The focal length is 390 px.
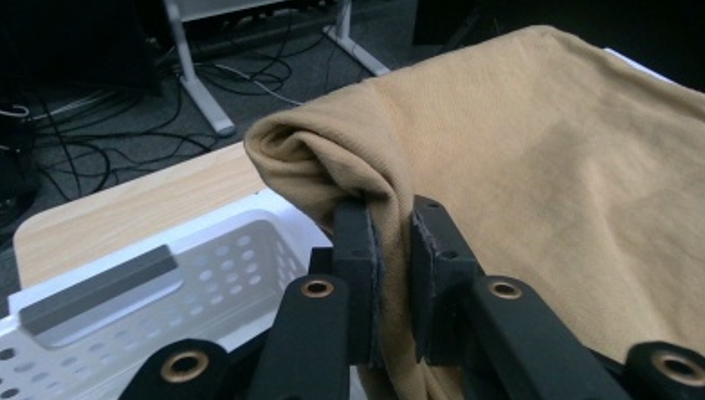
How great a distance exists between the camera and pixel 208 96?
1.508 metres

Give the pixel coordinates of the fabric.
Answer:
(547, 193)

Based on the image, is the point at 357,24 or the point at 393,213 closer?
the point at 393,213

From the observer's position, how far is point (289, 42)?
1849mm

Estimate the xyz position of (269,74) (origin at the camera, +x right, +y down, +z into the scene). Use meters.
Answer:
(-0.356, -0.537, 1.679)

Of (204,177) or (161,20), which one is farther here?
(161,20)

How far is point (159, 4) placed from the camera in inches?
56.13

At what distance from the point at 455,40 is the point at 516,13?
252 millimetres

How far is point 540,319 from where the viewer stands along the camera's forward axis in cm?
6.1

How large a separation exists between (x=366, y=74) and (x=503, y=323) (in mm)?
1765

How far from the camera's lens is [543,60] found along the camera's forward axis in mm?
179

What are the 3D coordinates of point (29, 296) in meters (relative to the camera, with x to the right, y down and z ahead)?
(-0.242, 0.072, 0.290)

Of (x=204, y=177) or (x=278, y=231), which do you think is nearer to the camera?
(x=278, y=231)

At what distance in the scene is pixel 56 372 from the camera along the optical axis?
22.8 cm

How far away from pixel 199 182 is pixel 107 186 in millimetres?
1038

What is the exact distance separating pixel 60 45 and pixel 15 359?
4.595 feet

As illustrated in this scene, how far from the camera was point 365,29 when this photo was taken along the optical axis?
196.3 centimetres

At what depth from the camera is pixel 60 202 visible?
46.49 inches
